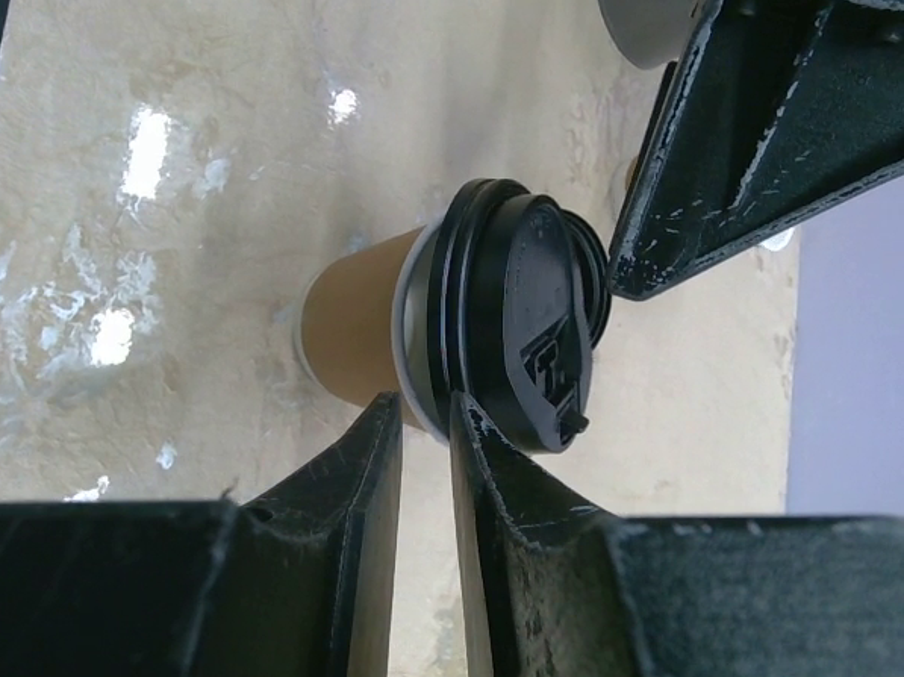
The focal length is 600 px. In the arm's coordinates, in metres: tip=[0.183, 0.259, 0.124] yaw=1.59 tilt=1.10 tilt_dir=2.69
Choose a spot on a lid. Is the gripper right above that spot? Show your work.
Lid: pixel (508, 335)
Spot straight below the gripper: (236, 388)
Error right in the picture ≈ 0.023 m
Error up in the picture ≈ 0.018 m
Picture right, in the arm's axes = (cos(yaw), sin(yaw)) = (cos(1.59), sin(1.59)) = (-0.019, 1.000)
Picture up, in the arm's axes = (-sin(yaw), cos(yaw)) = (-1.000, -0.019)
Move = error right × picture right + error up × picture up = 0.023 × (-0.019, 1.000) + 0.018 × (-1.000, -0.019) = (-0.018, 0.023) m
New position = tip + move = (0.183, 0.259) + (-0.018, 0.023) = (0.165, 0.282) m
Length of the move = √((-0.018)² + 0.023²) = 0.029 m
Lined up (within 0.02 m)? 0.029 ≥ 0.02, so no
